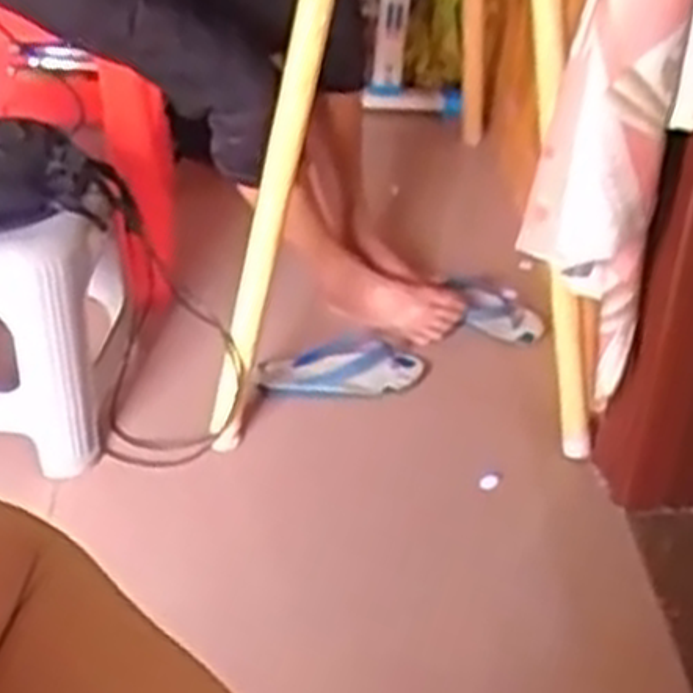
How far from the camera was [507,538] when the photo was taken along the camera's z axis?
165.3 centimetres

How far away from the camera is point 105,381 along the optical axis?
1.712m

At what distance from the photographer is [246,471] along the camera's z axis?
1.698 m

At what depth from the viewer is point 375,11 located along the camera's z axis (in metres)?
2.442

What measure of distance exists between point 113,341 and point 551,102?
0.661m

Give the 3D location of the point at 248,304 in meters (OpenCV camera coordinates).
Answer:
(-0.122, -0.052, 1.552)

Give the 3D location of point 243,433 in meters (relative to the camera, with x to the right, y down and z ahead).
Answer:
(-0.137, 0.116, 1.675)

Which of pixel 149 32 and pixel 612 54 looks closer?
pixel 612 54

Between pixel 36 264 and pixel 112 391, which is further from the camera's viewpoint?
pixel 112 391

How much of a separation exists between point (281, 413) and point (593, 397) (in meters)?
0.423

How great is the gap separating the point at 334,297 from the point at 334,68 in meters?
0.425

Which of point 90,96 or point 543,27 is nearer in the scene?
point 543,27

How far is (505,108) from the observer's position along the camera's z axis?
2306mm

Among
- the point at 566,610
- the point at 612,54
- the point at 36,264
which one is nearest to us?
the point at 612,54

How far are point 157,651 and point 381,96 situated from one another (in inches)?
87.88

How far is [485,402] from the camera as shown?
1.818 m

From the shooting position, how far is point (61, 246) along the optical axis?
1.461 metres

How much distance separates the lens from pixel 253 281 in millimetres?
1575

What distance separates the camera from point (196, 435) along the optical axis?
166.2 cm

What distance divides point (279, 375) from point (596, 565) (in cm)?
48.9

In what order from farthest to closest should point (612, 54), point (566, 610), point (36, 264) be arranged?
1. point (566, 610)
2. point (36, 264)
3. point (612, 54)

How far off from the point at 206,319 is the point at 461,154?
979 millimetres

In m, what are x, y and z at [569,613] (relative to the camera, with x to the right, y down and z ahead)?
(0.274, 0.329, 1.585)
